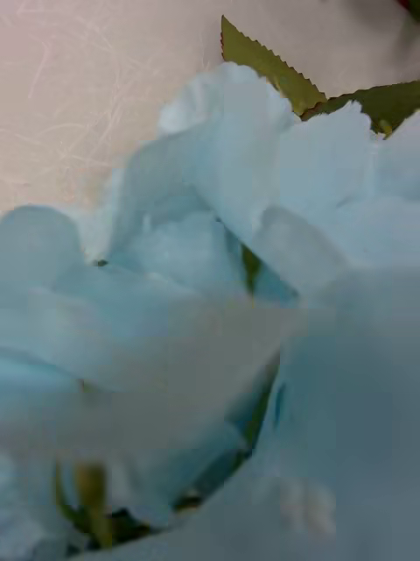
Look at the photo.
pixel [107, 187] camera distance - 4.3 in
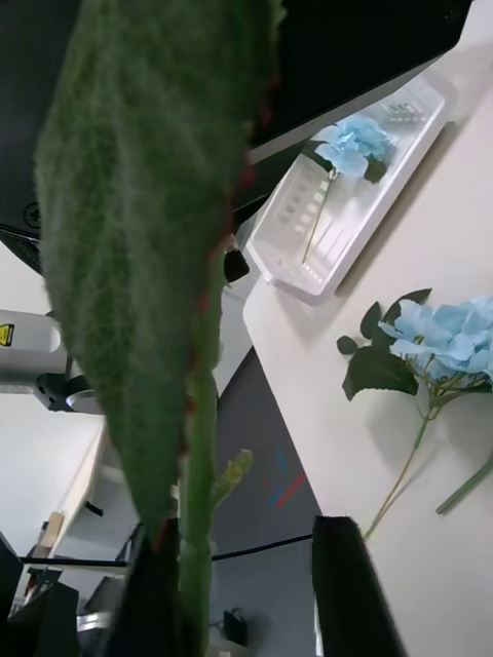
pixel [300, 271] camera distance - 31.5 in
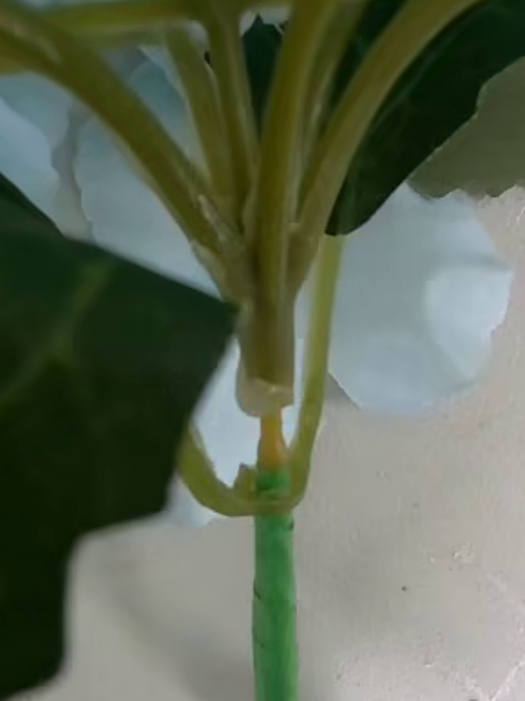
pixel [162, 649] camera distance - 4.2 in
